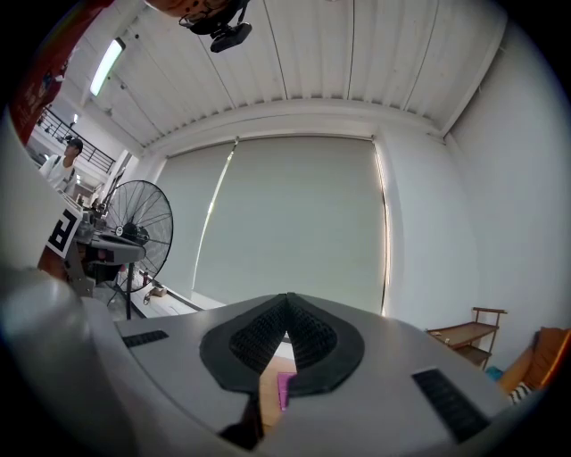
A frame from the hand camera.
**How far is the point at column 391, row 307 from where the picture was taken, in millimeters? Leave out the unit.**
796

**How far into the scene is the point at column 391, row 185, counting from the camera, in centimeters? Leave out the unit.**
102.9

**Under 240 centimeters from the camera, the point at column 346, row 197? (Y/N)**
Y

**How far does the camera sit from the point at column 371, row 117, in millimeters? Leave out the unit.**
1154

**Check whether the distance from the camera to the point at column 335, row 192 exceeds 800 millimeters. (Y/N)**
Y

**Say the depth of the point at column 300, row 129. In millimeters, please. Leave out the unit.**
1416

